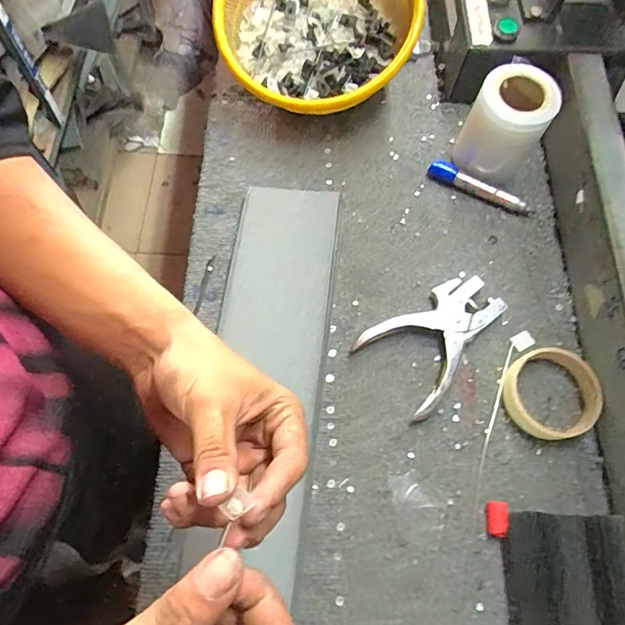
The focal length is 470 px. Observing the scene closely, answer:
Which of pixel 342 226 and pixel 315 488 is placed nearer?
pixel 315 488

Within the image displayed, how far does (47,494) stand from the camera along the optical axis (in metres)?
0.29

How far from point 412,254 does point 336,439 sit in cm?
21.7

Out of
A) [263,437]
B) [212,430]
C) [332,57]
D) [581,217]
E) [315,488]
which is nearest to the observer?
[212,430]

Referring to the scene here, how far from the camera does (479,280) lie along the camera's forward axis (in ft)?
1.64

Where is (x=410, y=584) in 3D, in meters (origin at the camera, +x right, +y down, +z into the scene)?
(0.084, 0.234, 0.406)

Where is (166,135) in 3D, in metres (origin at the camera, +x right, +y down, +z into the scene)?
(-0.545, -0.660, 1.764)

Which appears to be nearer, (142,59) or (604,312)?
(604,312)

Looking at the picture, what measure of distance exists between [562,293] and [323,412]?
28.8cm

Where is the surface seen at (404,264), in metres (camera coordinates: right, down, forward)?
(0.100, -0.052, 0.514)

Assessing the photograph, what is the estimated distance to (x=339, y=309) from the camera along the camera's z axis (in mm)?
496

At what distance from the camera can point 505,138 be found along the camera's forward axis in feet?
1.62

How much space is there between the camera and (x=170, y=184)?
1.64m

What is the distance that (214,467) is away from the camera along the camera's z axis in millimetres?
234

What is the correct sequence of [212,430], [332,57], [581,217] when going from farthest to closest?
1. [332,57]
2. [581,217]
3. [212,430]

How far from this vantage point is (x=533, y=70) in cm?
47.7

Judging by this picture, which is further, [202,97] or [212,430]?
[202,97]

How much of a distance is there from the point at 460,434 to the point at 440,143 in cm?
33.8

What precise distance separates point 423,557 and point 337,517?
0.268 ft

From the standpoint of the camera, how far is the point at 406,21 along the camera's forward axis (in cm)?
63.0

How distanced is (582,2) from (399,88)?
8.77 inches

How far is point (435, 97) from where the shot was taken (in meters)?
0.59

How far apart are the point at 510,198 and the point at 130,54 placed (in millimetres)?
1732
